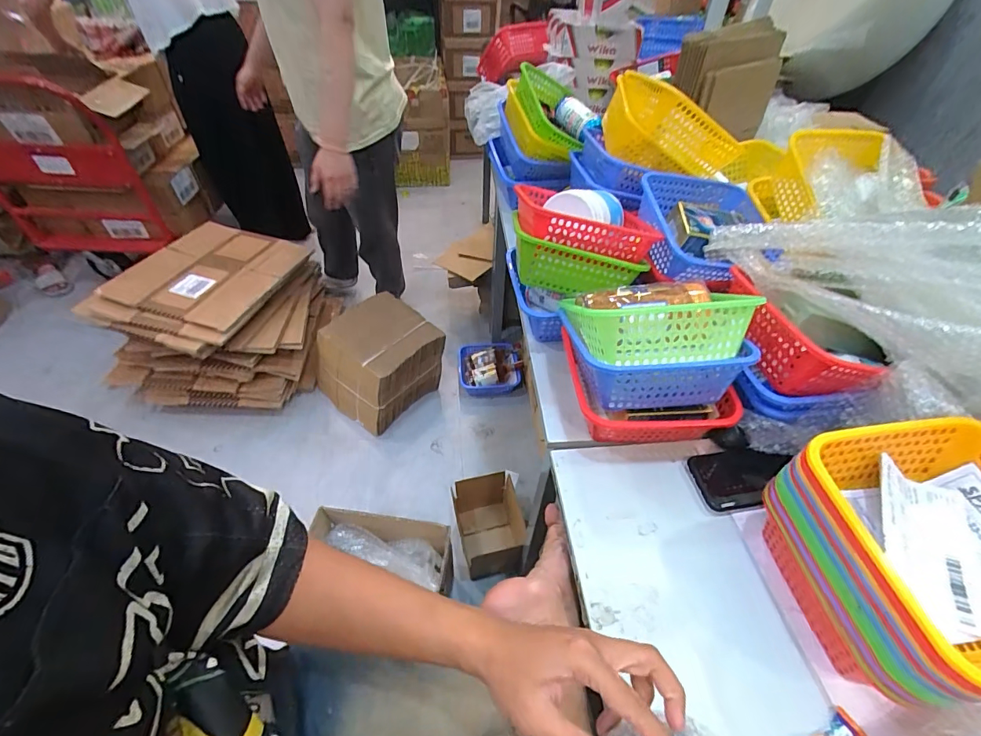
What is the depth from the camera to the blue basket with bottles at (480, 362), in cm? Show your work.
Edges: (457, 369), (523, 368)
Actual size across the line of sight ≈ 25.7 cm
Size in pixels = √((523 - 457)² + (369 - 368)²) = 66 px
Focal length ≈ 450 px
Depth = focal length × actual size / size in pixels = 450 × 25.7 / 66 = 175.2 cm
